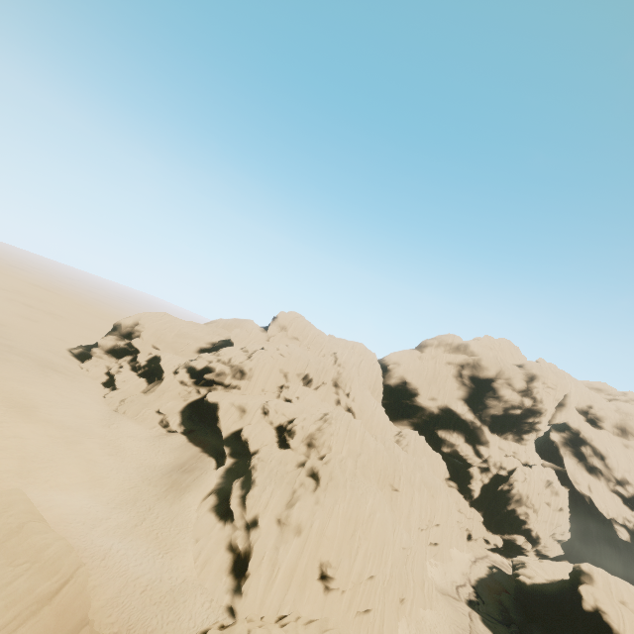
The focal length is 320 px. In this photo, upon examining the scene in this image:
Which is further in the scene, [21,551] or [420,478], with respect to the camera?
[420,478]

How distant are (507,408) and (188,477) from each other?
210 feet

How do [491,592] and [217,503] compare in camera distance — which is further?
[491,592]

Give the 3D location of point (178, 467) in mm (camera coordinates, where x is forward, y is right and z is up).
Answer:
(37094, -16171, -17562)

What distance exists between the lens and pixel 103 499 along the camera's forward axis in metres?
27.9

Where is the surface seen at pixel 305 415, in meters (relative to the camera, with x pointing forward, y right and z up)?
(42.94, -1.54, -13.35)

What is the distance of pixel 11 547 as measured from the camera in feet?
51.4

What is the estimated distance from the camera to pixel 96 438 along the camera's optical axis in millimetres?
36156

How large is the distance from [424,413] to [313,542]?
53045 millimetres

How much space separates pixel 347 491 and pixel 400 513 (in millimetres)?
16049

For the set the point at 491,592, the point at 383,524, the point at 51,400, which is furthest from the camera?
the point at 491,592

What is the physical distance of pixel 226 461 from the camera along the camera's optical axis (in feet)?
127

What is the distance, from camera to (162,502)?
99.4 ft

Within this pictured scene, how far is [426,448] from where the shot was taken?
65875mm

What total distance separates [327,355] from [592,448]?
67.4 metres

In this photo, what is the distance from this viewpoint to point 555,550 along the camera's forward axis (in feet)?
201

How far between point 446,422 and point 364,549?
50.6 metres

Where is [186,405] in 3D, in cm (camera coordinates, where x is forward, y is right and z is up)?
(5112, -2101, -1430)

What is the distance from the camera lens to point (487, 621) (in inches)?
1518

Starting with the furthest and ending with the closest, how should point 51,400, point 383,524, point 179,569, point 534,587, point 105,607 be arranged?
1. point 534,587
2. point 51,400
3. point 383,524
4. point 179,569
5. point 105,607

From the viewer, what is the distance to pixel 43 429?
31062mm

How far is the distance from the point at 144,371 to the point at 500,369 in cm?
7831

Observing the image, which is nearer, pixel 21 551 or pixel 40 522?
pixel 21 551
